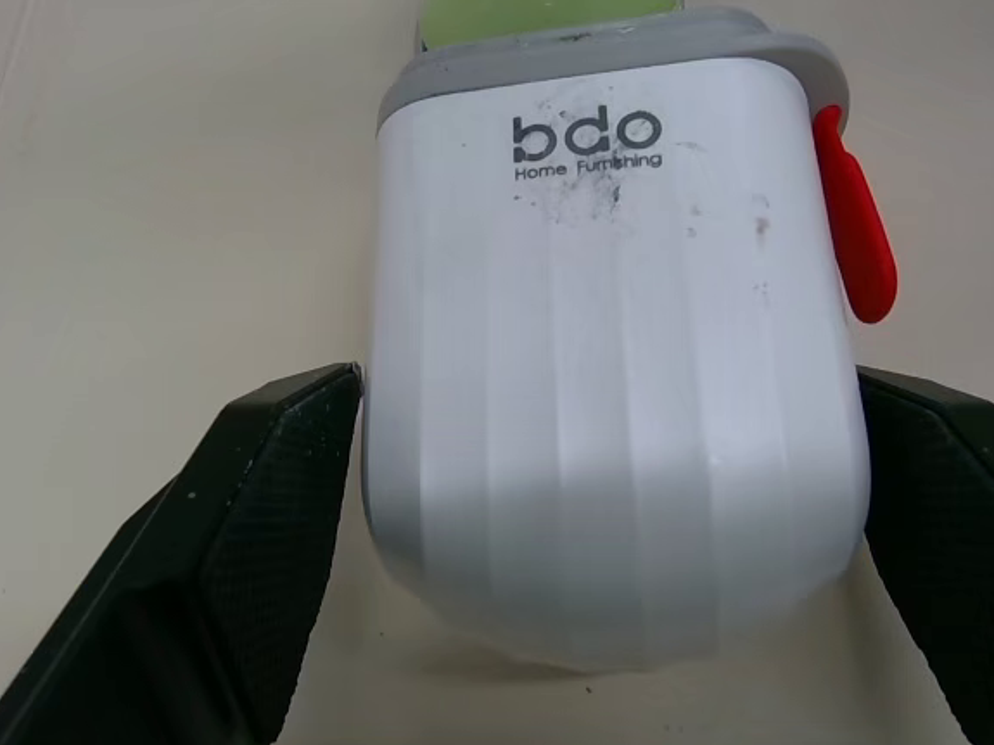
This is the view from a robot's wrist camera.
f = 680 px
A ruler laid along the white case cover located at 614,351 would read about eight centimetres.
The white case cover located at 614,351 is roughly six centimetres across.
By my estimate, the white case cover located at 614,351 is eight centimetres from the camera.
